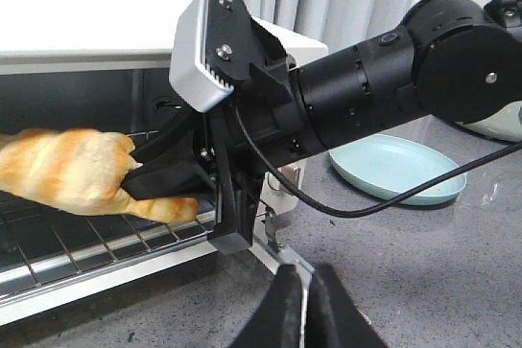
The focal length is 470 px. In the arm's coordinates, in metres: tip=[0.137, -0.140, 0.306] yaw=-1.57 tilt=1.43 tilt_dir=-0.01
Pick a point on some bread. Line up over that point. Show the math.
Bread: at (71, 171)
Spot straight below the gripper: below the picture
Error right in the picture ≈ -0.145 m
Error up in the picture ≈ 0.184 m
Picture right, in the arm's axes = (cos(yaw), sin(yaw)) = (cos(-1.57), sin(-1.57)) = (0.001, -1.000)
Picture up, in the arm's axes = (-sin(yaw), cos(yaw)) = (1.000, 0.001)
Move = error right × picture right + error up × picture up = -0.145 × (0.001, -1.000) + 0.184 × (1.000, 0.001) = (0.184, 0.145) m
Goal = tip + move = (0.137, -0.140) + (0.184, 0.145) = (0.321, 0.005) m
Length of the move = √(0.184² + 0.145²) = 0.234 m
Lined up before moving (within 0.02 m)? 0.234 ≥ 0.02, so no
